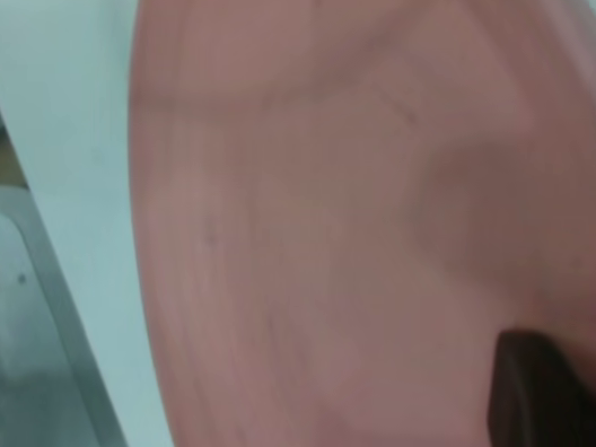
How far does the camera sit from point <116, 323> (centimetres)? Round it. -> 31 centimetres
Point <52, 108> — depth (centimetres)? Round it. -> 32 centimetres
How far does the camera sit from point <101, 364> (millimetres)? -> 309 millimetres
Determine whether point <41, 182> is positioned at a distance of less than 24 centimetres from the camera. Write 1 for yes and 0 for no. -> 0
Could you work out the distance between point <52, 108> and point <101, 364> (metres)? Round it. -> 0.12 metres
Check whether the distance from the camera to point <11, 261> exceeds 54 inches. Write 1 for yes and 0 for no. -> 0
